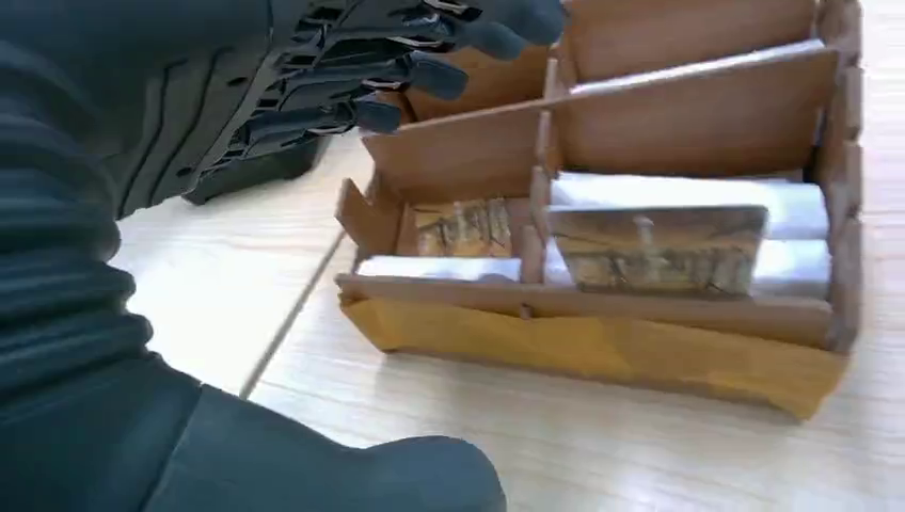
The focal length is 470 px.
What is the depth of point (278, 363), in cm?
29.4
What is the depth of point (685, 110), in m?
0.18
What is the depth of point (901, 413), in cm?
16.2
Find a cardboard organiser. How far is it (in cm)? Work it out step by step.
Pixel: (717, 117)
Endpoints: (337, 209), (859, 209)
Size in pixels = 859 - 337 = 522 px
True size ~ 20.1 cm
Depth = focal length * true size / size in pixels = 470 * 20.1 / 522 = 18.1 cm
